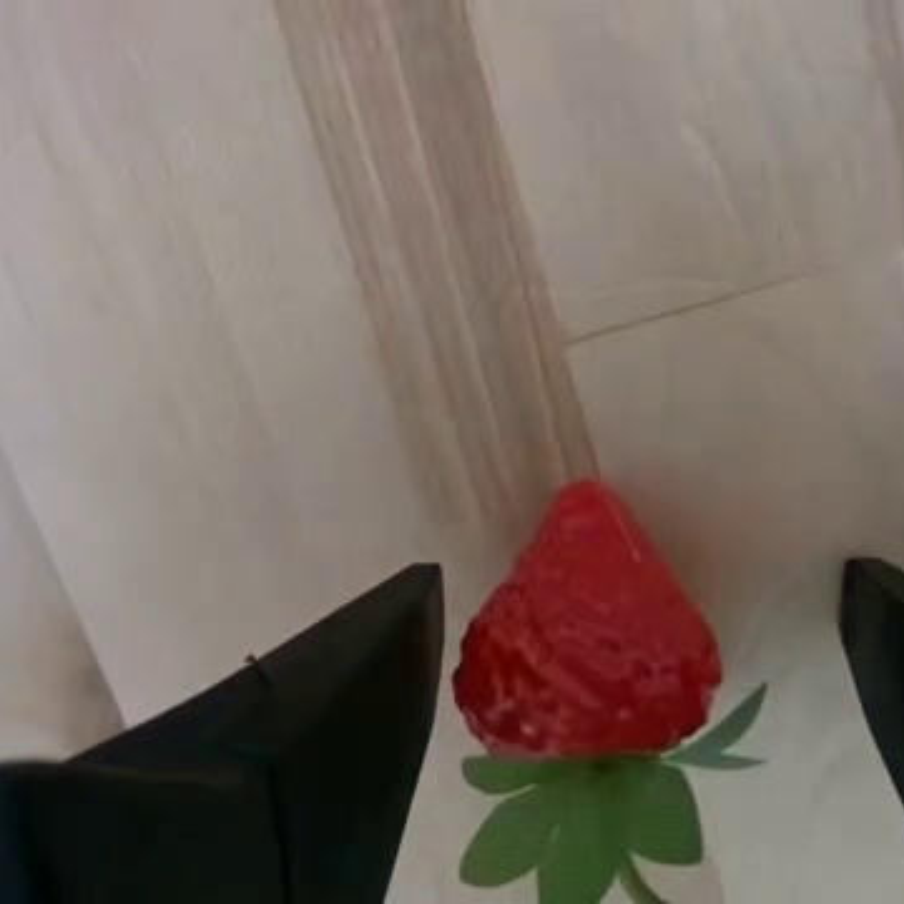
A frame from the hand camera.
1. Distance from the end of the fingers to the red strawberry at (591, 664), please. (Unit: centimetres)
approx. 2.3 cm
